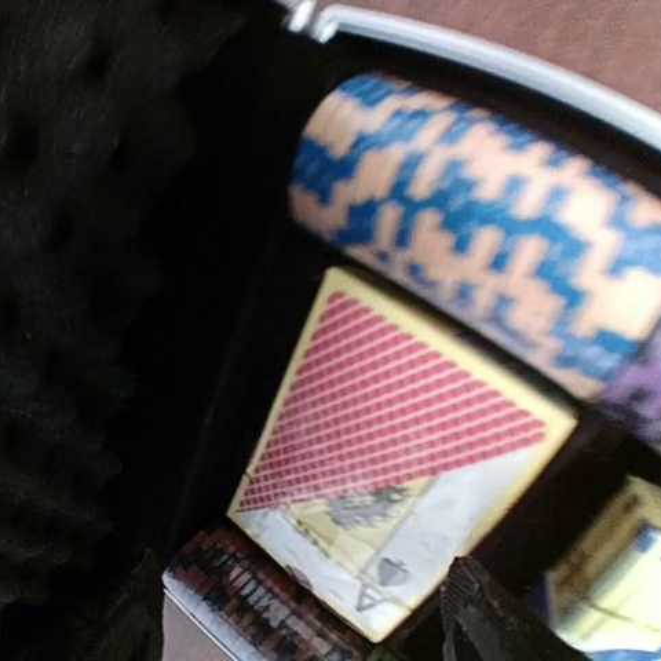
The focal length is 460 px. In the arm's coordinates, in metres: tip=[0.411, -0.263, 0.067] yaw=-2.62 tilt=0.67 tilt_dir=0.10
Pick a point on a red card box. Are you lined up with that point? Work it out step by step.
Red card box: pixel (395, 441)
Spot straight below the gripper: (362, 532)
Error right in the picture ≈ 0.008 m
Error up in the picture ≈ 0.028 m
Picture right, in the arm's axes = (cos(yaw), sin(yaw)) = (cos(-2.62), sin(-2.62)) = (-0.867, -0.498)
Picture up, in the arm's axes = (-sin(yaw), cos(yaw)) = (0.498, -0.867)
Move = error right × picture right + error up × picture up = 0.008 × (-0.867, -0.498) + 0.028 × (0.498, -0.867) = (0.007, -0.028) m
Goal = tip + move = (0.411, -0.263) + (0.007, -0.028) = (0.418, -0.291) m
Length of the move = √(0.007² + (-0.028)²) = 0.029 m
Lined up (within 0.02 m)? 0.029 ≥ 0.02, so no
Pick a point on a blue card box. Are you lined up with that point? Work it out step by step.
Blue card box: pixel (643, 565)
Spot straight below the gripper: (362, 532)
Error right in the picture ≈ 0.068 m
Error up in the picture ≈ 0.018 m, after correcting for the viewing angle (in raw pixels, the point is below the landing spot)
Picture right, in the arm's axes = (cos(yaw), sin(yaw)) = (cos(-2.62), sin(-2.62)) = (-0.867, -0.498)
Picture up, in the arm's axes = (-sin(yaw), cos(yaw)) = (0.498, -0.867)
Move = error right × picture right + error up × picture up = 0.068 × (-0.867, -0.498) + 0.018 × (0.498, -0.867) = (-0.050, -0.049) m
Goal = tip + move = (0.411, -0.263) + (-0.050, -0.049) = (0.361, -0.312) m
Length of the move = √((-0.050)² + (-0.049)²) = 0.070 m
Lined up (within 0.02 m)? 0.070 ≥ 0.02, so no
